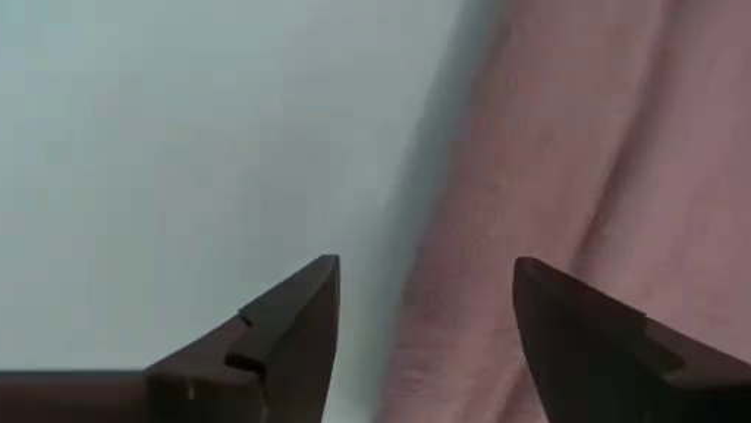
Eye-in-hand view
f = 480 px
**From the wrist camera, does the cloth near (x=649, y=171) show up left or right of the gripper?**
right

**Robot, how far forward along the tool axis is the cloth from your fingertips? Measure in cm. Round it.**
8

